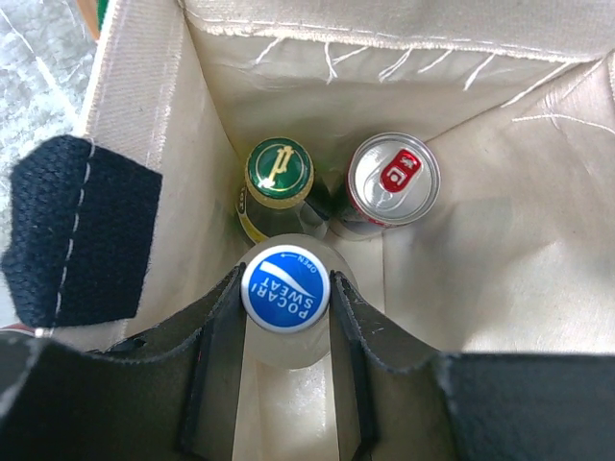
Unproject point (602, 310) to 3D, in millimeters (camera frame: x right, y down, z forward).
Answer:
(107, 28, 135)

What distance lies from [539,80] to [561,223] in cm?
6.1

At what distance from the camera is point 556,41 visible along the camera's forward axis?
0.345 ft

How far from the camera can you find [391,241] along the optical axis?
0.32 metres

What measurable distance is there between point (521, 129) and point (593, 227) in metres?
0.05

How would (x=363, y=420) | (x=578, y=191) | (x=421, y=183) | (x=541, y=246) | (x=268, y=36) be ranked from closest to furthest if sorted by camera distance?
(x=363, y=420)
(x=268, y=36)
(x=578, y=191)
(x=541, y=246)
(x=421, y=183)

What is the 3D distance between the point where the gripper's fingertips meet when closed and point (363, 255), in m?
0.19

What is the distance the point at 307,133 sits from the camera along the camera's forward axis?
205 millimetres

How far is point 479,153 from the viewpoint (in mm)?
193

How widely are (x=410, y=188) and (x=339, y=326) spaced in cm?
12.9

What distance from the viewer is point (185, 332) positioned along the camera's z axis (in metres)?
0.08

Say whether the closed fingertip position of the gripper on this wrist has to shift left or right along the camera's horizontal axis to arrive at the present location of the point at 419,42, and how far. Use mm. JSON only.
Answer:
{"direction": "right", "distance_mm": 39}

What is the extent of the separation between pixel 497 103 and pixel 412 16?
72mm

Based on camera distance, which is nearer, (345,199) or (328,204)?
(345,199)

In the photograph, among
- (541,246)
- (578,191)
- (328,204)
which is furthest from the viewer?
(328,204)

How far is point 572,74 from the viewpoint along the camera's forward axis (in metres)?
0.12

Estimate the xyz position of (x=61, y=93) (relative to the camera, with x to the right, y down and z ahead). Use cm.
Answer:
(-22.0, -12.5, 33.4)

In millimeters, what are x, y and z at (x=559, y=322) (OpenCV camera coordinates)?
(101, 35, 148)

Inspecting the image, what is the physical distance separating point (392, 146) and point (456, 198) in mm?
55

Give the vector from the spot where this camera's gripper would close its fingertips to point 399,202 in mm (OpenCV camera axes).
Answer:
(57, -35, 57)

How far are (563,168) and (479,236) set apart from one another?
65mm

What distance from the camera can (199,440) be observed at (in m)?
0.08

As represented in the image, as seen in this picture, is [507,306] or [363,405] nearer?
[363,405]

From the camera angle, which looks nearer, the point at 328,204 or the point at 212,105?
the point at 212,105

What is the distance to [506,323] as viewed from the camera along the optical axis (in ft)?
0.55

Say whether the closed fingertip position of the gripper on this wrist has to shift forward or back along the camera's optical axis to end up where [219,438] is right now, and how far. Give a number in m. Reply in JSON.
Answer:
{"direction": "back", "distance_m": 0.056}

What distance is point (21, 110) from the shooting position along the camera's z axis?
0.33 m
